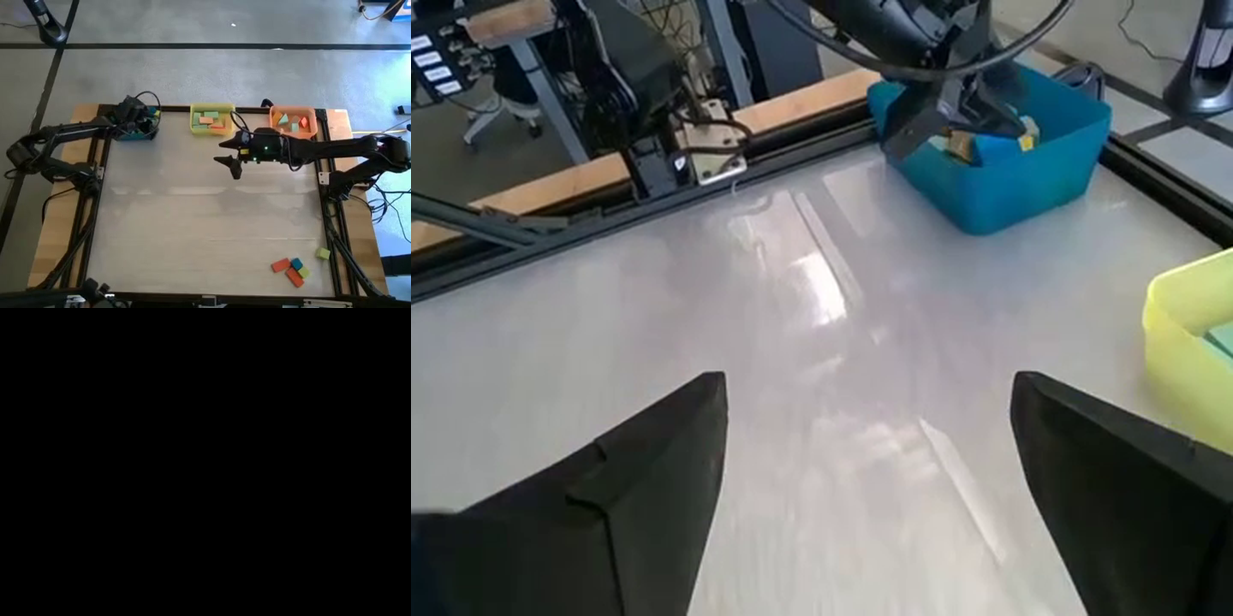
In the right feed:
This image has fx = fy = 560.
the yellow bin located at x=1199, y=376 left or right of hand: right
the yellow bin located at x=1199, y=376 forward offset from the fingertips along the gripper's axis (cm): 13.6
